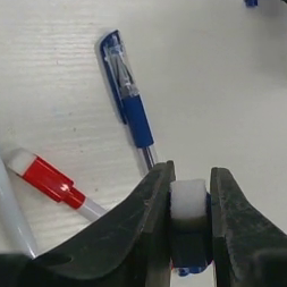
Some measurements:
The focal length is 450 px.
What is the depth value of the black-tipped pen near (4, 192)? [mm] Estimated at 206 millimetres.
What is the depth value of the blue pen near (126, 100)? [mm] Estimated at 241 millimetres.
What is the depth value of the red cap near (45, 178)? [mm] Estimated at 213 millimetres.
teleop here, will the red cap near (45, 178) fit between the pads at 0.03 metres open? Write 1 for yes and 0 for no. 1
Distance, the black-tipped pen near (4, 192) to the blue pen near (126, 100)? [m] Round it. Around 0.08 metres.
